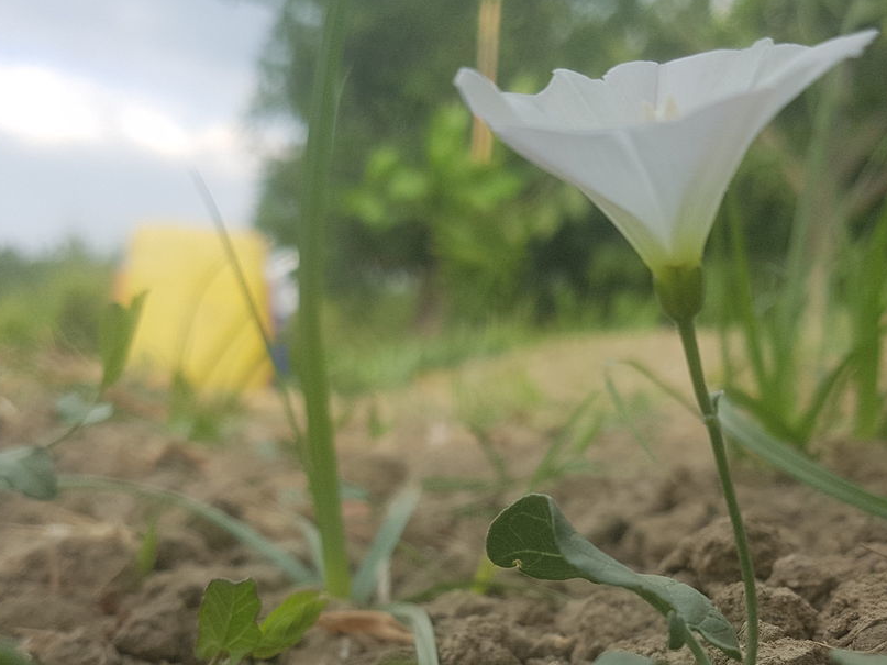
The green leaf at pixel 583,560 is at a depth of 4 in.
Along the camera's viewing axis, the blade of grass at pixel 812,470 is 6 in out.
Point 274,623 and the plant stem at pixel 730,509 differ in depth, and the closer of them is the plant stem at pixel 730,509.
